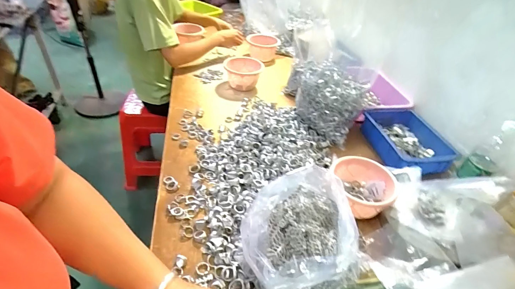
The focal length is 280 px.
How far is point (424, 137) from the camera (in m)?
0.806
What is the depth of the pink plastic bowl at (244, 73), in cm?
109.2
